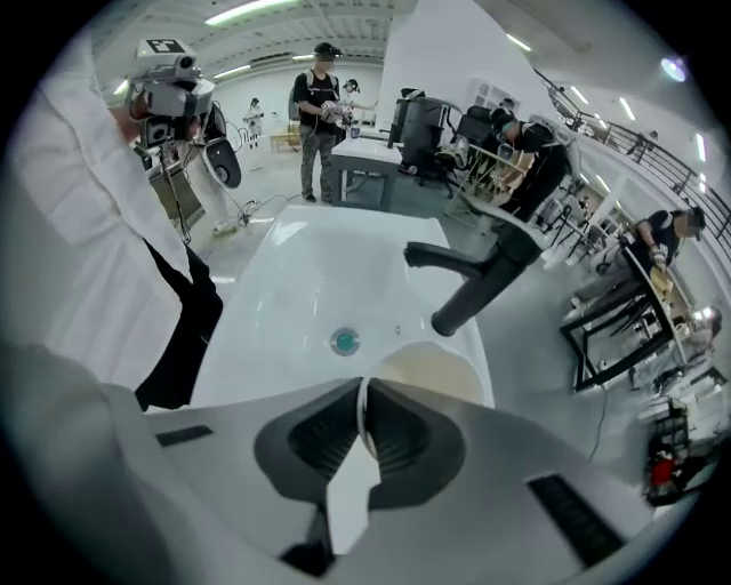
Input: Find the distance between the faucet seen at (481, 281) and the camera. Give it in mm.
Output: 181
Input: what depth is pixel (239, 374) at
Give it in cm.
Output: 19.5
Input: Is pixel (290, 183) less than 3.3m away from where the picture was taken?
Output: yes
